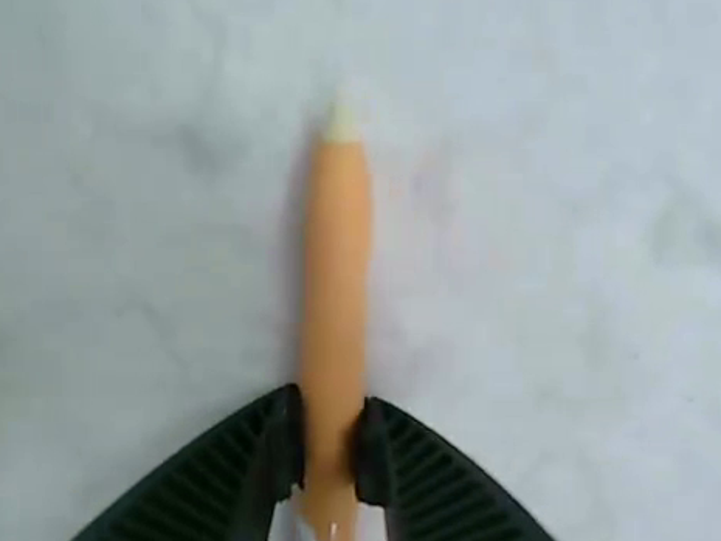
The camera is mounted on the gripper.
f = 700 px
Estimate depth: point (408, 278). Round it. That's 5in.
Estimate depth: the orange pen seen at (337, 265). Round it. That's 5in.
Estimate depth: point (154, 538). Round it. That's 3in.
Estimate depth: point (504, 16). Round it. That's 5in.
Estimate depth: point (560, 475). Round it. That's 5in.
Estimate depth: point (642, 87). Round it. That's 5in.
